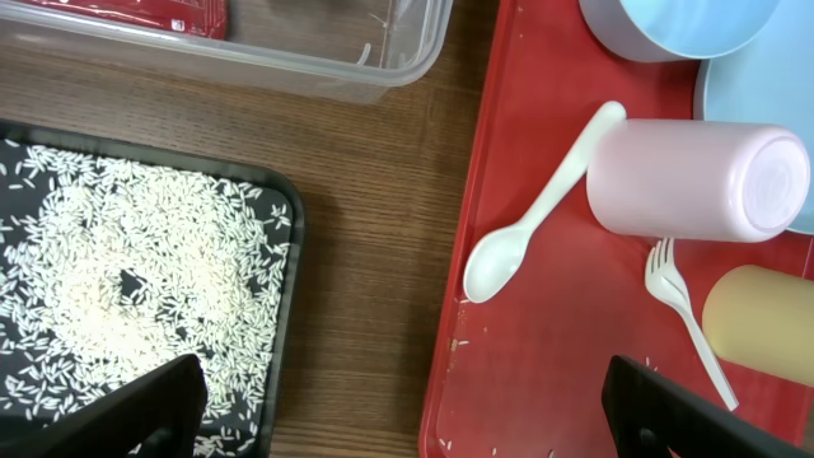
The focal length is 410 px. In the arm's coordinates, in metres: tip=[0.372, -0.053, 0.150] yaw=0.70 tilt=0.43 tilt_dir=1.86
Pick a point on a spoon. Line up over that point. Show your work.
Spoon: pixel (496, 258)
Where the gripper would land: (358, 266)
Error right in the picture ≈ 0.088 m
Error up in the picture ≈ 0.005 m
Picture right, in the arm's axes = (cos(yaw), sin(yaw)) = (cos(0.70), sin(0.70)) = (0.765, 0.644)
Picture up, in the arm's axes = (-sin(yaw), cos(yaw)) = (-0.644, 0.765)
Move = error right * picture right + error up * picture up = 0.088 * (0.765, 0.644) + 0.005 * (-0.644, 0.765) = (0.064, 0.060) m
New position = tip + move = (0.372, -0.053) + (0.064, 0.060) = (0.436, 0.007) m
Distance to move = sqrt(0.064^2 + 0.060^2) = 0.088 m
Lined up to begin with (within 0.02 m)? 0.088 >= 0.02, so no
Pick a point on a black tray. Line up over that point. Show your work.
Black tray: pixel (27, 134)
Where the gripper would land: (358, 266)
Error right in the picture ≈ -0.172 m
Error up in the picture ≈ 0.073 m
Picture right, in the arm's axes = (cos(yaw), sin(yaw)) = (cos(0.70), sin(0.70)) = (0.765, 0.644)
Picture up, in the arm's axes = (-sin(yaw), cos(yaw)) = (-0.644, 0.765)
Move = error right * picture right + error up * picture up = -0.172 * (0.765, 0.644) + 0.073 * (-0.644, 0.765) = (-0.179, -0.055) m
New position = tip + move = (0.372, -0.053) + (-0.179, -0.055) = (0.193, -0.108) m
Distance to move = sqrt((-0.179)^2 + (-0.055)^2) = 0.187 m
Lined up to begin with (within 0.02 m)? 0.187 >= 0.02, so no
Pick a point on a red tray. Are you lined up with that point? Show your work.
Red tray: pixel (513, 406)
Where the gripper would land: (358, 266)
Error right in the picture ≈ 0.105 m
Error up in the picture ≈ -0.099 m
Picture right, in the arm's axes = (cos(yaw), sin(yaw)) = (cos(0.70), sin(0.70)) = (0.765, 0.644)
Picture up, in the arm's axes = (-sin(yaw), cos(yaw)) = (-0.644, 0.765)
Move = error right * picture right + error up * picture up = 0.105 * (0.765, 0.644) + (-0.099) * (-0.644, 0.765) = (0.144, -0.008) m
New position = tip + move = (0.372, -0.053) + (0.144, -0.008) = (0.516, -0.061) m
Distance to move = sqrt(0.144^2 + (-0.008)^2) = 0.144 m
Lined up (within 0.02 m)? 0.144 >= 0.02, so no
